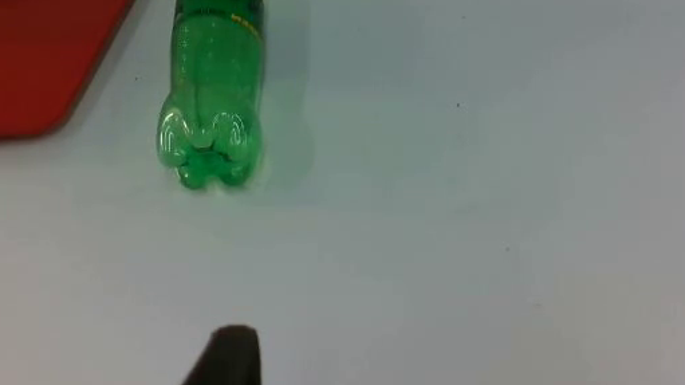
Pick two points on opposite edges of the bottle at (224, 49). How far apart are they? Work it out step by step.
Actual size ≈ 5.7 cm
Opposite edges: (172, 48), (263, 51)
Size in the image = √((263 - 172)² + (51 - 48)²) = 91 px
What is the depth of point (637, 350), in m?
0.411
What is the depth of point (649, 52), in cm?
54.8
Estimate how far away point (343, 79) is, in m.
0.551
